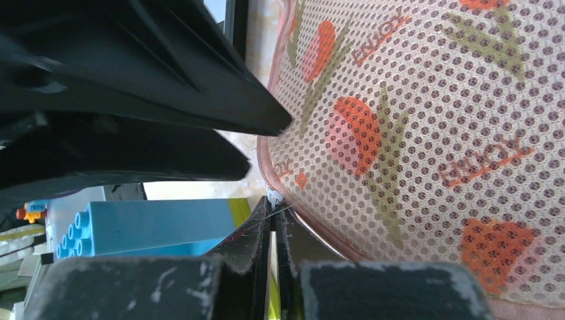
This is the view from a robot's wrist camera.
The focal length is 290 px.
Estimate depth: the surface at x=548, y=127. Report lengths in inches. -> Maybe 3.0 inches.
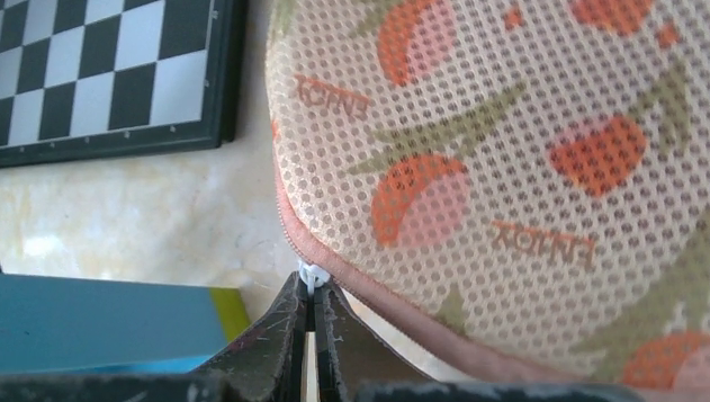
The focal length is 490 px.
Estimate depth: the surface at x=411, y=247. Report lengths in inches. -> Maybe 4.7 inches.
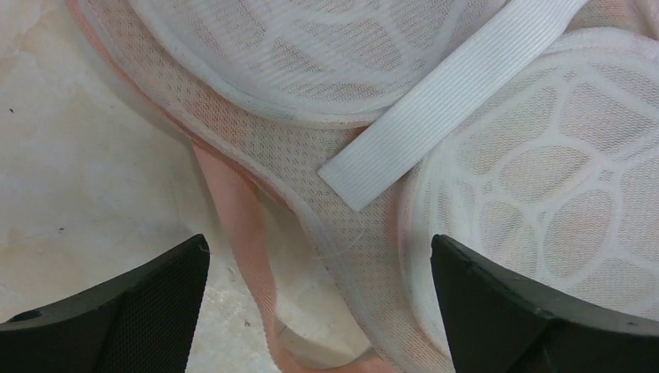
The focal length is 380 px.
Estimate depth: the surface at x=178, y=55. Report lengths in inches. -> Maybe 5.0 inches.
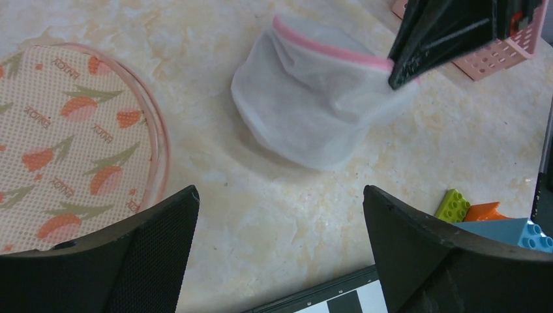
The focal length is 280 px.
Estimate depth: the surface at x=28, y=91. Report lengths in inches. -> Maybe 9.1 inches.
